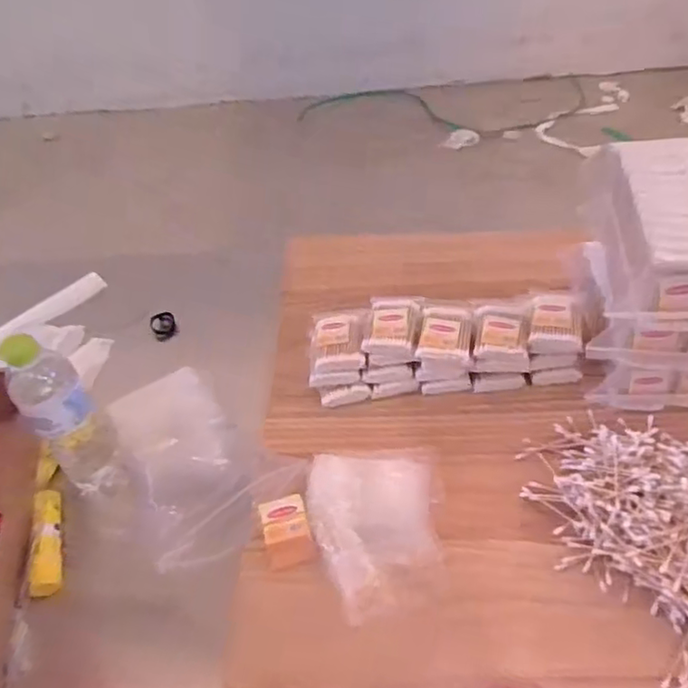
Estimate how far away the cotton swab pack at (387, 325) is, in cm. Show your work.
Endpoints: (396, 297), (385, 355)
True size ~ 7.0 cm
Apparent size = sqrt((396 - 385)**2 + (355 - 297)**2) = 59 px
Focal length ~ 620 px
Depth = focal length * true size / apparent size = 620 * 7.0 / 59 = 73.6 cm
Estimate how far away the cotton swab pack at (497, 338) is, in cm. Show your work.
Endpoints: (501, 303), (501, 373)
True size ~ 8.0 cm
Apparent size = 373 - 303 = 70 px
Depth = focal length * true size / apparent size = 620 * 8.0 / 70 = 70.9 cm
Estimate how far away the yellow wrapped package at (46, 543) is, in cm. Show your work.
Endpoints: (44, 489), (44, 598)
True size ~ 12.0 cm
Apparent size = 598 - 489 = 109 px
Depth = focal length * true size / apparent size = 620 * 12.0 / 109 = 68.3 cm
